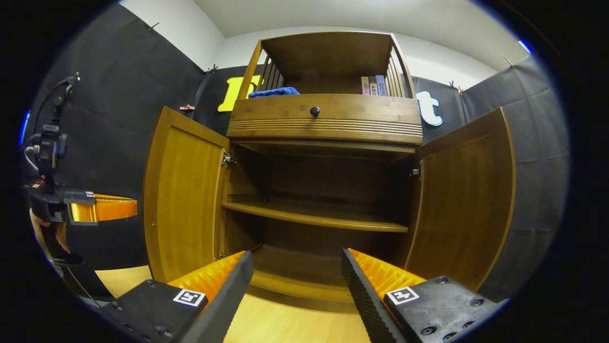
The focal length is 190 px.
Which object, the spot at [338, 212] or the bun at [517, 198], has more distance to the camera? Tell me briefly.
I can't answer that: there isn't a bun in the photo.
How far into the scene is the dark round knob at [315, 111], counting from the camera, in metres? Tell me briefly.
Depth: 0.472 m.
